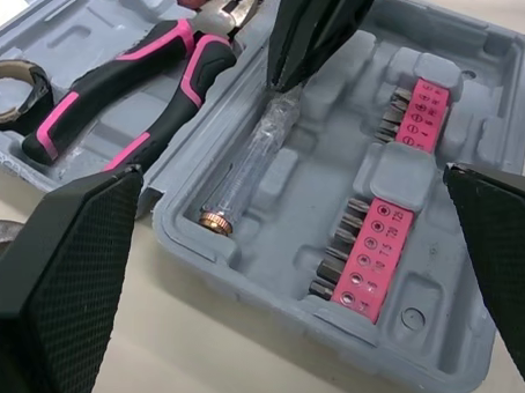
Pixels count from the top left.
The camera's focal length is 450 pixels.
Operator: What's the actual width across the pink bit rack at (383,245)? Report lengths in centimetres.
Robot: Best guess: 1.6 centimetres.
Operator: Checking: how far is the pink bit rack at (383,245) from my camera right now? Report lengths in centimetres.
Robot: Its depth is about 16.1 centimetres.
